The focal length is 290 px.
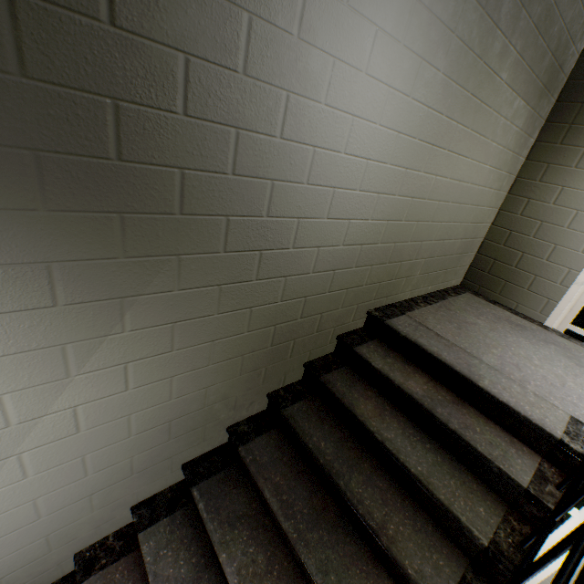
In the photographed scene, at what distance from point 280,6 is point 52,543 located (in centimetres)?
265

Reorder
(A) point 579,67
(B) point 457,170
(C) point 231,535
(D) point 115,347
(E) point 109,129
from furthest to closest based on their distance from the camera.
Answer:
(A) point 579,67
(B) point 457,170
(C) point 231,535
(D) point 115,347
(E) point 109,129

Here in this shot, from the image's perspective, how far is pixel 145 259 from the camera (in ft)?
3.68

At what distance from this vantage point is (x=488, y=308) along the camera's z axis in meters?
3.04

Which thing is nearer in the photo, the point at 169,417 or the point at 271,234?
the point at 271,234

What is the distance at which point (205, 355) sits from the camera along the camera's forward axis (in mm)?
1556

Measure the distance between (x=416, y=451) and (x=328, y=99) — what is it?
1.93m

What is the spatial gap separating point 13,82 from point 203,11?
1.81ft

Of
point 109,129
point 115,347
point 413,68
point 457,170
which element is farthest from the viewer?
point 457,170

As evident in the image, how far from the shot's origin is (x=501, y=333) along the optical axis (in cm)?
257

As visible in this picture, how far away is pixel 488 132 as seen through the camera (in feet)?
7.36

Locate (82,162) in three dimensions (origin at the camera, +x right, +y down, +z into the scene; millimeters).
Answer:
(-625, -386, 872)

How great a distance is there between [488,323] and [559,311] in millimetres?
824

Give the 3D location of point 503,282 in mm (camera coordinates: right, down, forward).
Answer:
(2323, -105, 3211)

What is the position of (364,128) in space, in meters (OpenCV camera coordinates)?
(0.37, -0.82, 1.47)

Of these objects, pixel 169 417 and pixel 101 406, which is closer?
pixel 101 406

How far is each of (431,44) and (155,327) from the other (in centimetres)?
193

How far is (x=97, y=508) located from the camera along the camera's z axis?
1.61 meters

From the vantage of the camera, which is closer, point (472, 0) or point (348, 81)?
point (348, 81)

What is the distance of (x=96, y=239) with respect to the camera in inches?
38.9

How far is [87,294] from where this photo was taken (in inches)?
41.5

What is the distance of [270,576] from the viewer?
1.50 meters

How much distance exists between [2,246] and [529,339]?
3.46 metres
